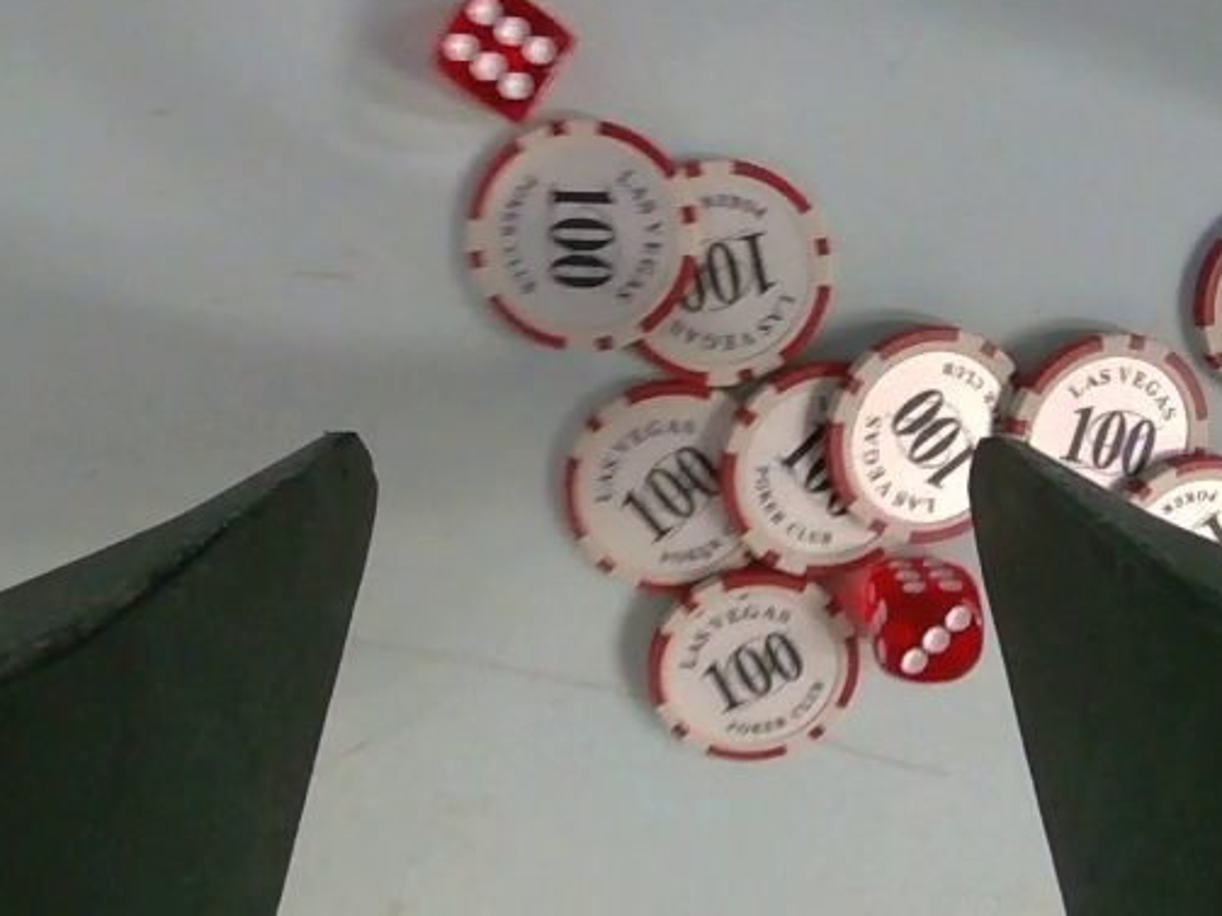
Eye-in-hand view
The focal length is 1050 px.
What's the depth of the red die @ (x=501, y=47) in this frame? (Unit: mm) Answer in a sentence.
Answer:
The distance between the lens and the red die @ (x=501, y=47) is 162 mm.
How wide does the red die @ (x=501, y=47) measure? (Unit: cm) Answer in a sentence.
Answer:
To fit around the red die @ (x=501, y=47), the fingers should spread 1.7 cm.
